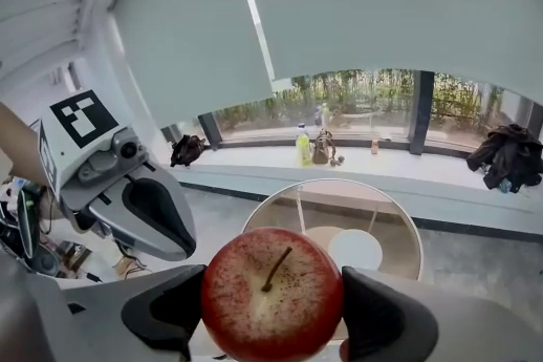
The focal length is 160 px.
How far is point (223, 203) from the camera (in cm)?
160.0
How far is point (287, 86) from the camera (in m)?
1.00
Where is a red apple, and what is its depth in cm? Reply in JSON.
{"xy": [274, 322], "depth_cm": 5.3}
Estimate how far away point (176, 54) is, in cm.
101.0
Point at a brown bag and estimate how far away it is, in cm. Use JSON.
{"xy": [325, 140], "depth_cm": 87.4}
